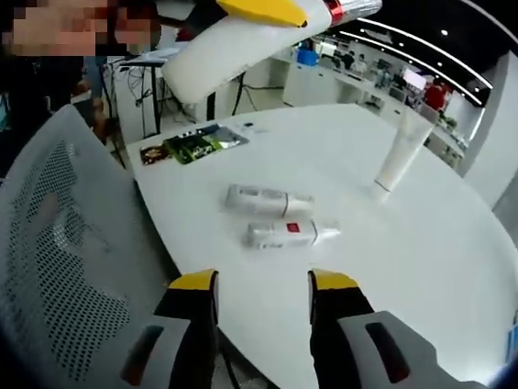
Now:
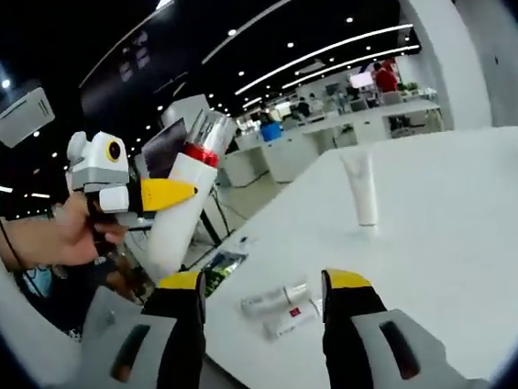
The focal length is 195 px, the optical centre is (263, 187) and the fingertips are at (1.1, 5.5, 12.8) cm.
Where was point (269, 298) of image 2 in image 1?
[265, 196]
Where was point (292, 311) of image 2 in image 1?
[290, 225]
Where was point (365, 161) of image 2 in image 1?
[422, 132]
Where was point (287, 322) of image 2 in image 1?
[277, 236]
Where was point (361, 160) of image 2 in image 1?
[418, 129]
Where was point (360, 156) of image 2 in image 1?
[418, 126]
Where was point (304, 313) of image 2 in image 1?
[302, 234]
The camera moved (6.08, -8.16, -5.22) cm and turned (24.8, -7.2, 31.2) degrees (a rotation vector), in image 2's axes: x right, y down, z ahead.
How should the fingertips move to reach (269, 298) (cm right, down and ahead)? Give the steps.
Same point in image 1: (265, 196)
Lens distortion: large, but it has little effect on this depth
Without the rotation = (265, 196) rotated by (-24.8, 7.2, -31.2) degrees = (320, 274)
Shift in x = 320 - 269 = 51 px
Pixels from centre = 320 - 263 = 57 px
Depth = (focal length × move right - pixels from centre × move ahead) / shift = (195 × 6.08 - 57 × (-5.22)) / 51 = (1185.6 - (-297.54)) / 51 = 1483.14 / 51 = 29.1 cm
Right of the camera ≈ 1.0 cm
Down from the camera ≈ 18.7 cm
From the fingertips = (right, down, depth) - fingertips = (1.0, 18.7, 29.1) - (1.1, 5.5, 12.8) = (-0.1, 13.2, 16.3) cm
Between the fingers? no
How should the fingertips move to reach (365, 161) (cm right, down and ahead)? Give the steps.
Same point in image 1: (422, 132)
Lens distortion: too large to triangulate
Depth by eye ≈ 30.4 cm
Right of the camera ≈ 17.8 cm
Down from the camera ≈ -4.7 cm
From the fingertips = (right, down, depth) - fingertips = (17.8, -4.7, 30.4) - (1.1, 5.5, 12.8) = (16.7, -10.2, 17.6) cm
Between the fingers? no
